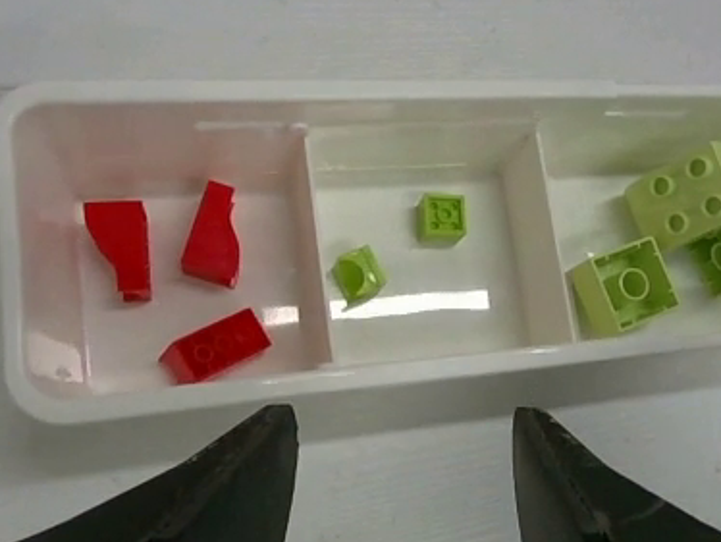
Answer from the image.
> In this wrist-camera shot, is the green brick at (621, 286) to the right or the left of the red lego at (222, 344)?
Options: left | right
right
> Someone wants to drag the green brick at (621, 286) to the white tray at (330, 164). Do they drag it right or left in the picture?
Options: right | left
left
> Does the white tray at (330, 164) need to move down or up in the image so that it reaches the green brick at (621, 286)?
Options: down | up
down
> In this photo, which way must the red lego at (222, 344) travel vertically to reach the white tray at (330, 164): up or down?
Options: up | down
up
